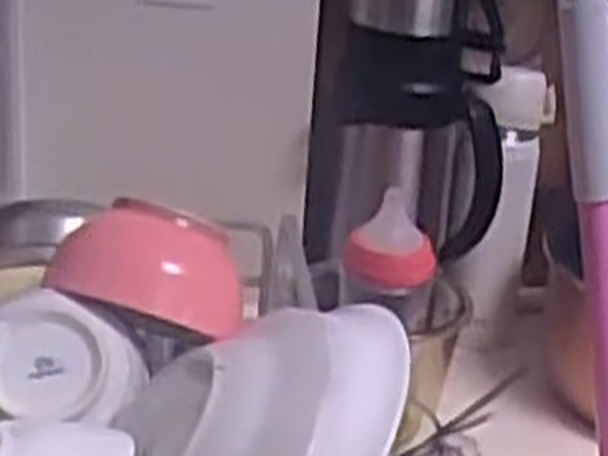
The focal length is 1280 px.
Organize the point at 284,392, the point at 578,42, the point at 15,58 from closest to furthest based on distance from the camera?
the point at 284,392 → the point at 578,42 → the point at 15,58

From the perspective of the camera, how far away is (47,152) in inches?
43.65

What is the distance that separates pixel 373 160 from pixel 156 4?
184 mm

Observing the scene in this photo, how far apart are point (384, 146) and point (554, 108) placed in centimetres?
17.7

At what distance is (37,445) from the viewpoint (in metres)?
0.587

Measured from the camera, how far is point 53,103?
104.4 cm

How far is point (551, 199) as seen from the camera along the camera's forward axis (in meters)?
1.058

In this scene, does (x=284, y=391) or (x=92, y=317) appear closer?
(x=284, y=391)

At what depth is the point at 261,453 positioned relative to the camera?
56.9 centimetres

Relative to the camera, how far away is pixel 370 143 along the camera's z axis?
2.965 ft

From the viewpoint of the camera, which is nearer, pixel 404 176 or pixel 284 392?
pixel 284 392

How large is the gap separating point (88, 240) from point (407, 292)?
225 mm

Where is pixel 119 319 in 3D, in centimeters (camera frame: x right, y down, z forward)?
(-9.7, 4.8, 68.7)

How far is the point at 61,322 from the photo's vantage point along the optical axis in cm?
68.4

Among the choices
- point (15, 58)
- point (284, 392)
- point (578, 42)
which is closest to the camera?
point (284, 392)

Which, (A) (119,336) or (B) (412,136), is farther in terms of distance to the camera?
(B) (412,136)

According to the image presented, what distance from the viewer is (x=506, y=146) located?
0.959 m

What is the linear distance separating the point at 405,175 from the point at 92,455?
1.353 feet

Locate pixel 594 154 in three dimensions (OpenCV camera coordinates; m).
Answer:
(0.159, -0.041, 0.693)

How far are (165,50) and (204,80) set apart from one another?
0.054m

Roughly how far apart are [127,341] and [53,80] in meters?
0.378

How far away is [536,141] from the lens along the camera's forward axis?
0.992m

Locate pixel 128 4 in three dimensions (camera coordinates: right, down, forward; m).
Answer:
(-0.119, -0.153, 0.902)
